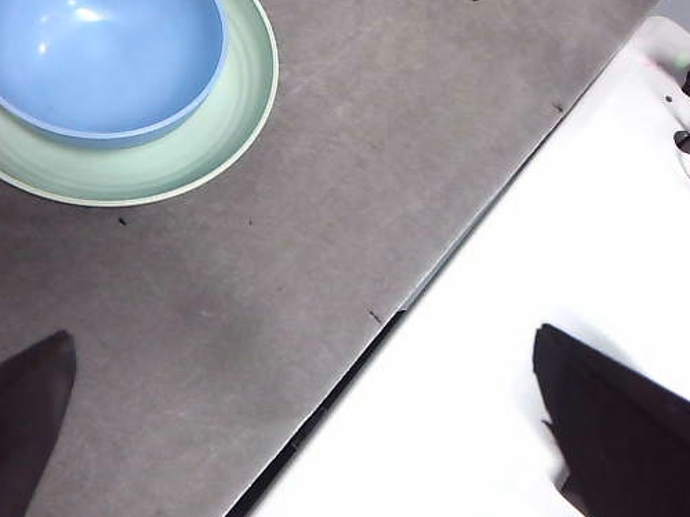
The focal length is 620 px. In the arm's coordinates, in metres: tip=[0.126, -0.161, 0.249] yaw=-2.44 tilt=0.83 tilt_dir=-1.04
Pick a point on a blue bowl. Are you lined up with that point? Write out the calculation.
Blue bowl: pixel (95, 29)
Going straight down, the gripper lands at: (232, 446)
Offset right in the image ≈ -0.100 m
Offset up in the image ≈ 0.249 m
Image right, in the arm's axes = (cos(yaw), sin(yaw)) = (cos(-2.44), sin(-2.44)) = (-0.764, -0.645)
Image up, in the arm's axes = (-sin(yaw), cos(yaw)) = (0.645, -0.764)
Move = offset right × image right + offset up × image up = -0.100 × (-0.764, -0.645) + 0.249 × (0.645, -0.764) = (0.237, -0.126) m
Goal = tip + move = (0.126, -0.161) + (0.237, -0.126) = (0.363, -0.287) m
Distance to move = √(0.237² + (-0.126)²) = 0.268 m
Lined up (within 0.02 m)? 0.268 ≥ 0.02, so no
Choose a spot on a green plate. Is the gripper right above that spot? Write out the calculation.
Green plate: pixel (156, 170)
Going straight down, the gripper lands at: (232, 446)
Offset right in the image ≈ -0.052 m
Offset up in the image ≈ 0.151 m
Image right, in the arm's axes = (cos(yaw), sin(yaw)) = (cos(-2.44), sin(-2.44)) = (-0.764, -0.645)
Image up, in the arm's axes = (-sin(yaw), cos(yaw)) = (0.645, -0.764)
Move = offset right × image right + offset up × image up = -0.052 × (-0.764, -0.645) + 0.151 × (0.645, -0.764) = (0.137, -0.082) m
Goal = tip + move = (0.126, -0.161) + (0.137, -0.082) = (0.263, -0.243) m
Distance to move = √(0.137² + (-0.082)²) = 0.160 m
Lined up (within 0.02 m)? 0.160 ≥ 0.02, so no
